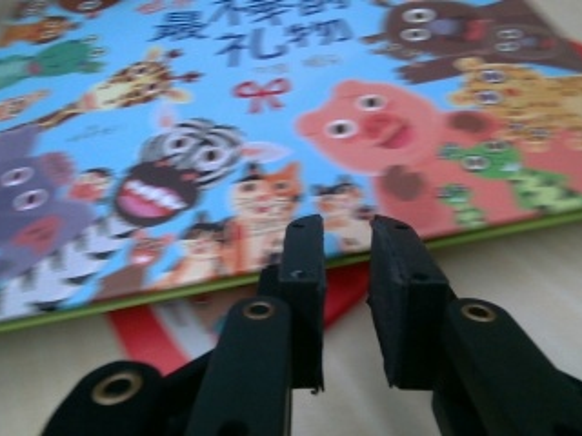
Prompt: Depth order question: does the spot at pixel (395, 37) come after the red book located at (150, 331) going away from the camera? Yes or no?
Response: Yes.

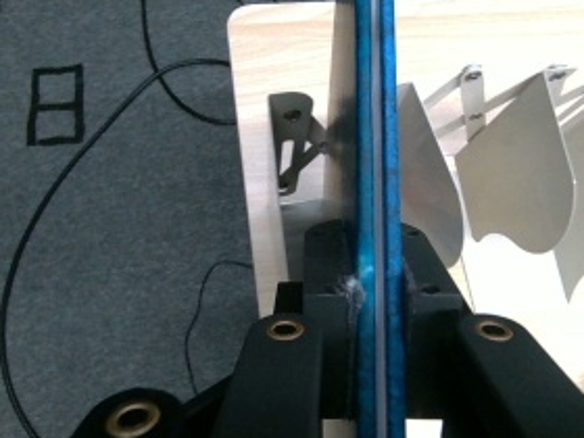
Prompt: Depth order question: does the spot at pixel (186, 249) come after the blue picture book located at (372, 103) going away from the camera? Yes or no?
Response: Yes.

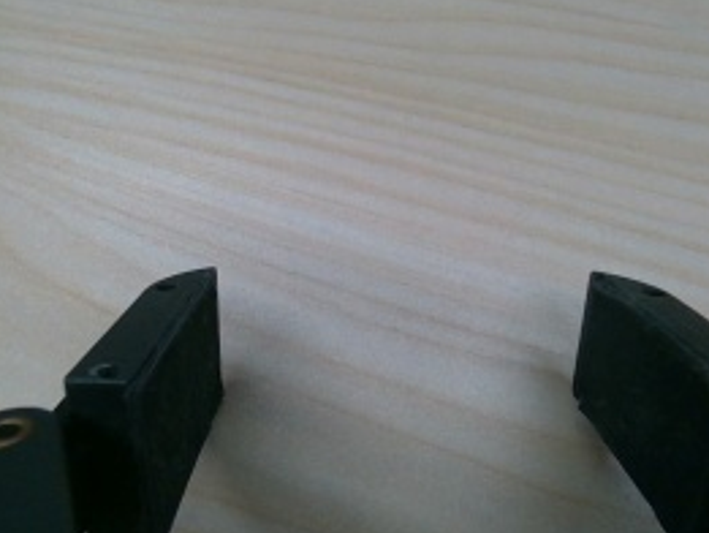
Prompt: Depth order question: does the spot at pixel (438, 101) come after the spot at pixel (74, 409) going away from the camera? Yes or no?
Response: Yes.

